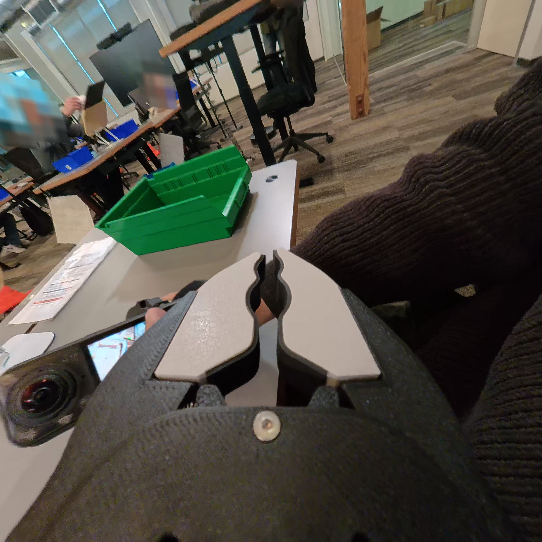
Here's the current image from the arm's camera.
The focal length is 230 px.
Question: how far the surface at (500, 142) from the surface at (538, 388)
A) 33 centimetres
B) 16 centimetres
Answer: B)

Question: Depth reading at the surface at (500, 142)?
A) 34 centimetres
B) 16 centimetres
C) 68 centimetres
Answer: B)

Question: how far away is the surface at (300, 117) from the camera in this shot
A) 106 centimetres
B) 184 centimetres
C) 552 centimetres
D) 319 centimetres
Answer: D)

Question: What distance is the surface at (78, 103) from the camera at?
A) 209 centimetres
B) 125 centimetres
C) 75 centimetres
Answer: A)

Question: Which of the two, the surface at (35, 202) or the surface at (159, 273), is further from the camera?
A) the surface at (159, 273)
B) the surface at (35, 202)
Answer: B)

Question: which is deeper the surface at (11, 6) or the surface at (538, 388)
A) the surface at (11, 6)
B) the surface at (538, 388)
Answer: A)

